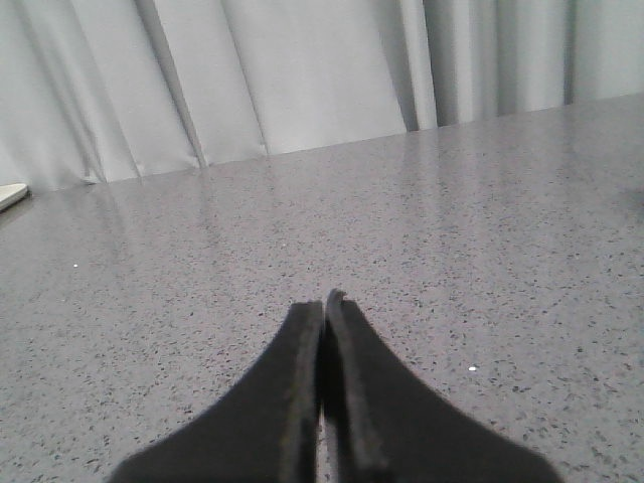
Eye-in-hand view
Prompt: The spot at pixel column 149, row 413 is how far from the camera? Tell me briefly.
Response: Close to 24.0 cm.

Prompt: How distant is the spot at pixel column 465, row 200 from the spot at pixel column 390, row 133? Tell me briefly.
Response: The distance is about 28.3 cm.

Prompt: I'd like to know which is nearer the camera: the spot at pixel column 42, row 65 or the spot at pixel column 427, row 231. Tell me briefly.
Response: Looks like the spot at pixel column 427, row 231.

Prompt: Compute the depth of the spot at pixel column 390, row 133 in camera coordinates. Tell me briefly.
Response: Maybe 68.4 cm.

Prompt: Which one is deeper in the image, the spot at pixel column 498, row 328 or the spot at pixel column 465, row 200? Tell me briefly.
Response: The spot at pixel column 465, row 200 lies farther out.

Prompt: Estimate the distance from the camera to the spot at pixel column 587, row 460. Tell me briefly.
Response: Its depth is about 17.8 cm.

